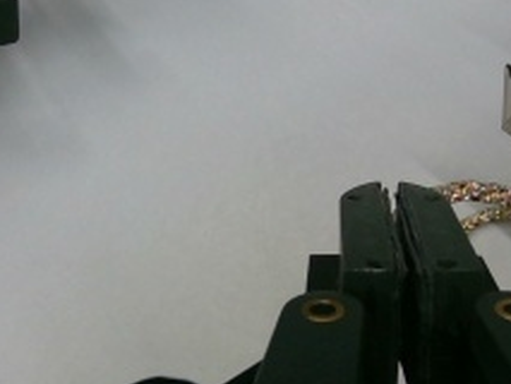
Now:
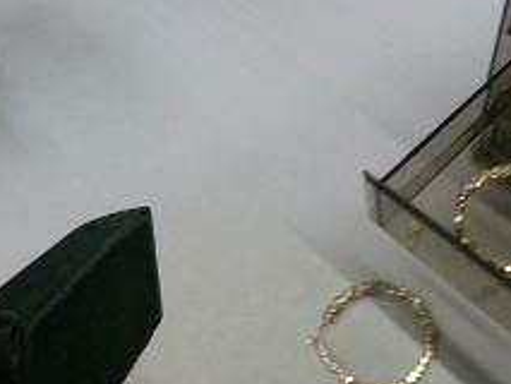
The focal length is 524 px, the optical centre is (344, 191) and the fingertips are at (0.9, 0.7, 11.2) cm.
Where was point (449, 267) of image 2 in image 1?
out of view
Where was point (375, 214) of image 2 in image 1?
out of view
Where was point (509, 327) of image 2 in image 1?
out of view
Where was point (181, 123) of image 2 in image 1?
[285, 50]
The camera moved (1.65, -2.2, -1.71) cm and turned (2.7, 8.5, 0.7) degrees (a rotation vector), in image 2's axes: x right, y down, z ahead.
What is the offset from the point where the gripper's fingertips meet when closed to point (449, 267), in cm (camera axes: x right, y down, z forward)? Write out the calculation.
In image 1: out of view, so can't triangulate
Depth ≈ 16.7 cm
Right of the camera = (x − centre x) × depth / focal length = (449 − 344) × 16.7 / 524 = 3.3 cm
Down from the camera = (y − centre y) × depth / focal length = (267 − 191) × 16.7 / 524 = 2.4 cm
Offset = (right, down, depth) − fingertips = (3.3, 2.4, 16.7) − (0.9, 0.7, 11.2) = (2.4, 1.7, 5.5) cm
Between the fingers? no
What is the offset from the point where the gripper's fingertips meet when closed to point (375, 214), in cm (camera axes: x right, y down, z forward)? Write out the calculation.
In image 1: out of view, so can't triangulate
Depth ≈ 18.6 cm
Right of the camera = (x − centre x) × depth / focal length = (375 − 344) × 18.6 / 524 = 1.1 cm
Down from the camera = (y − centre y) × depth / focal length = (214 − 191) × 18.6 / 524 = 0.8 cm
Offset = (right, down, depth) − fingertips = (1.1, 0.8, 18.6) − (0.9, 0.7, 11.2) = (0.2, 0.1, 7.4) cm
Between the fingers? no
